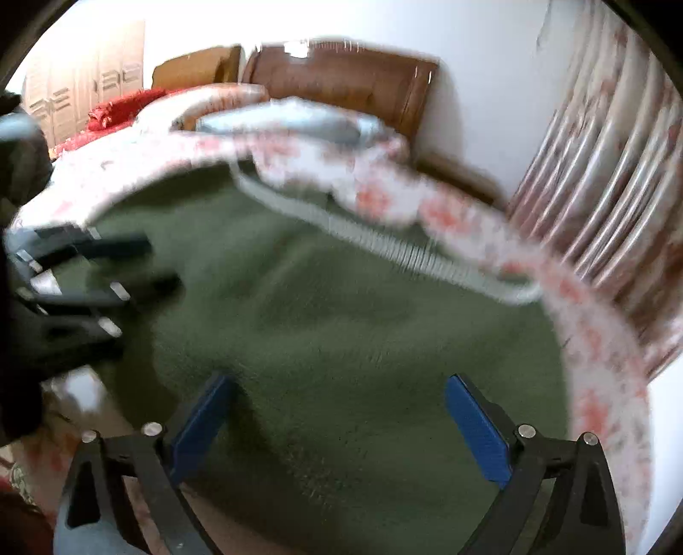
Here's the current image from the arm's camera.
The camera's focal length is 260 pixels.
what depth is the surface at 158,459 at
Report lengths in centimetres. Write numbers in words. Five centimetres
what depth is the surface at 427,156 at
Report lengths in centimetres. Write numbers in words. One hundred twenty-nine centimetres
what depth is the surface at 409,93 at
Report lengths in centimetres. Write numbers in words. One hundred seventeen centimetres
